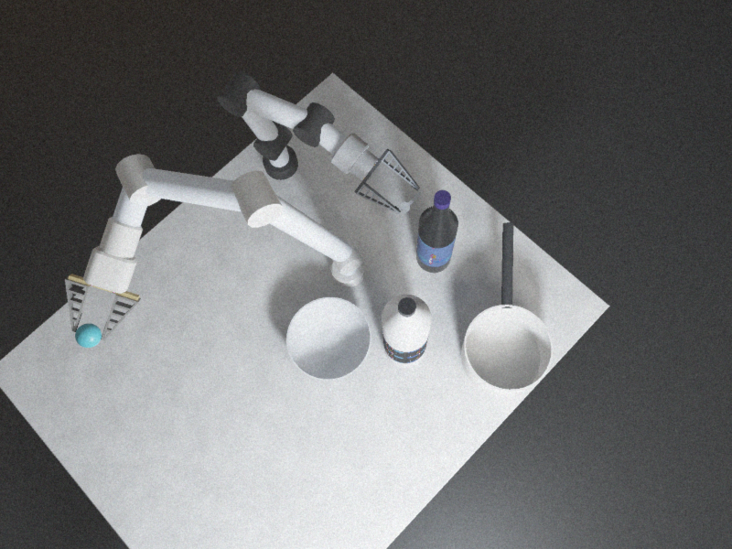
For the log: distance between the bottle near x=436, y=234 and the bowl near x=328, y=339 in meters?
0.33 m

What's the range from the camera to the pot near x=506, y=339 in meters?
1.37 m

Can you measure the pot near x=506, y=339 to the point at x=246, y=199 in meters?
0.68 m

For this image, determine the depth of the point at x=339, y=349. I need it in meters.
1.38 m

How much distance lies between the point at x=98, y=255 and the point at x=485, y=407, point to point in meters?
0.79 m

